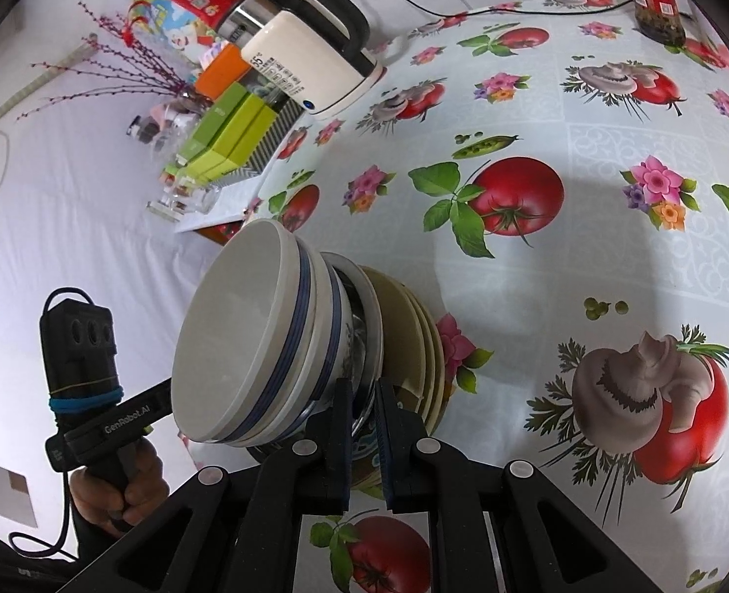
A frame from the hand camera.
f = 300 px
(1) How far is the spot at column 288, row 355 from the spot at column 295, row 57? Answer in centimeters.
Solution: 40.6 centimeters
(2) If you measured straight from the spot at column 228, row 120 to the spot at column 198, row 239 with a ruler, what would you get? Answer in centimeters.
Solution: 70.8 centimeters
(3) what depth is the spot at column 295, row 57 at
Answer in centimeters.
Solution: 30.6 centimeters
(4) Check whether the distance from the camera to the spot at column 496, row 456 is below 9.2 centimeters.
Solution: no
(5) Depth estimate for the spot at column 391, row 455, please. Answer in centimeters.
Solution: 7.4 centimeters
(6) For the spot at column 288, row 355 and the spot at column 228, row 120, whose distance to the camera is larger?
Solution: the spot at column 228, row 120
